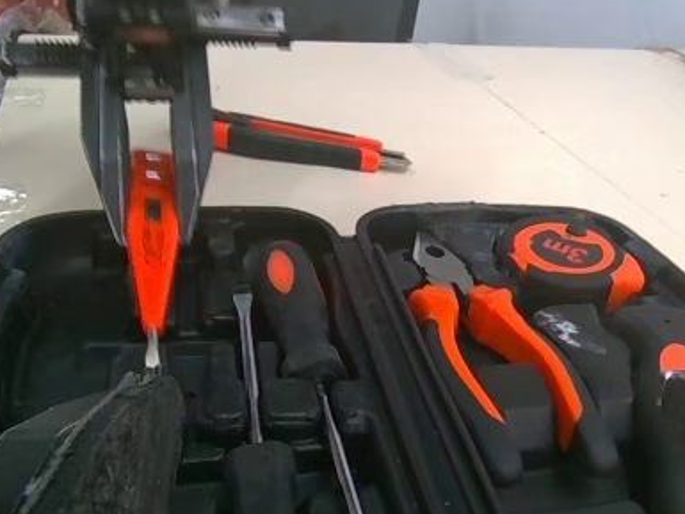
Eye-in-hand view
Given the spot at pixel (456,253) and the spot at pixel (61,434), the farther one from the lens is the spot at pixel (456,253).
The spot at pixel (239,289) is at a depth of 293 millimetres.
Going straight from the spot at pixel (61,434) to the spot at pixel (591,205) covers 430 millimetres.
The distance from the spot at pixel (586,265) to the spot at pixel (347,509) is 171 millimetres.
